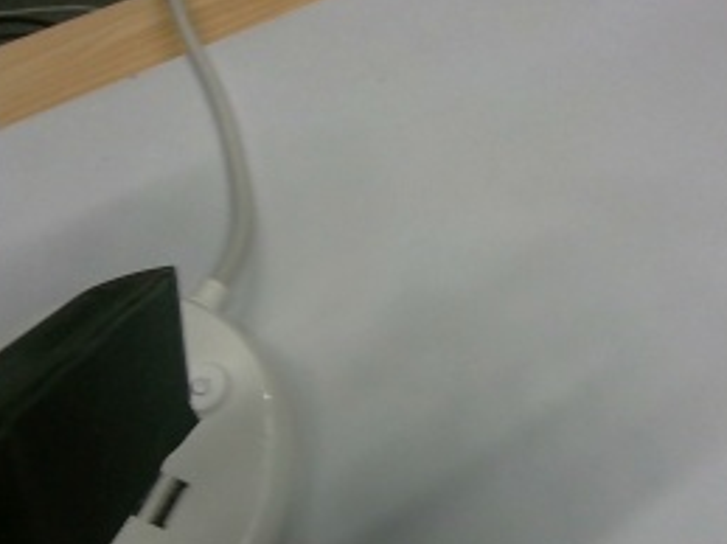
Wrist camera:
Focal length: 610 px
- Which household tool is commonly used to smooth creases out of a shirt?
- An iron
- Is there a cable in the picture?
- Yes, a pale cable runs down from near the top edge.
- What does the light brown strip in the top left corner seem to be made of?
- Wood
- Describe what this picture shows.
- A slightly blurry view of a whitish surface with a rounded white device attached to a pale cable, a dark angular object in front of it at the lower left, and a wood-coloured strip at the top left.
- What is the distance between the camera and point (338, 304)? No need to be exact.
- Around 9 inches
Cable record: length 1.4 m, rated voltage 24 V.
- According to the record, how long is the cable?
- 1.4 m
